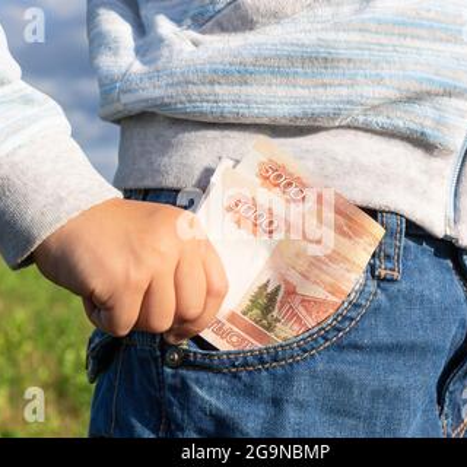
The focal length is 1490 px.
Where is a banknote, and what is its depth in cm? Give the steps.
Position in the image: (280, 248)
Opposite edges: (278, 148), (279, 342)
Apparent size = sqrt((279 - 278)^2 + (342 - 148)^2) = 194 px
True size: about 9.0 cm
Depth = focal length * true size / apparent size = 1490 * 9.0 / 194 = 69.1 cm
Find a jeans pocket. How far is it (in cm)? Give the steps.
Position in the image: (283, 348)
Opposite edges: (168, 365), (371, 305)
Apparent size = sqrt((371 - 168)^2 + (365 - 305)^2) = 212 px
True size: about 9.8 cm
Depth = focal length * true size / apparent size = 1490 * 9.8 / 212 = 68.9 cm
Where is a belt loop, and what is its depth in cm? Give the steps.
Position in the image: (390, 247)
Opposite edges: (387, 279), (393, 213)
Apparent size = sqrt((393 - 387)^2 + (279 - 213)^2) = 66 px
True size: about 3.1 cm
Depth = focal length * true size / apparent size = 1490 * 3.1 / 66 = 70.0 cm
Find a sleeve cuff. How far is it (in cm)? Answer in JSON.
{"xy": [34, 194], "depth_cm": 64.3}
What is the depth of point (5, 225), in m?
0.650
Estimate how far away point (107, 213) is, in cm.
64.1
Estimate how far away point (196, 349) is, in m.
0.691
